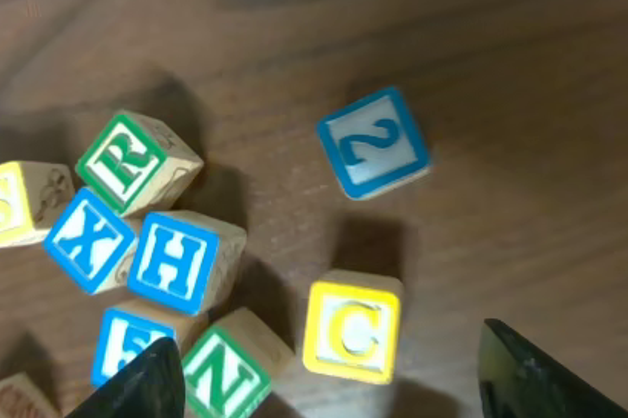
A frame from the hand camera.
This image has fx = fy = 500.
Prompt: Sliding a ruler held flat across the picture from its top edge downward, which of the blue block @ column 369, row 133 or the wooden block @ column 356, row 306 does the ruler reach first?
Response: the blue block

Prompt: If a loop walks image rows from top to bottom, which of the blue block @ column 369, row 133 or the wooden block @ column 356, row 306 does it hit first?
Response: the blue block

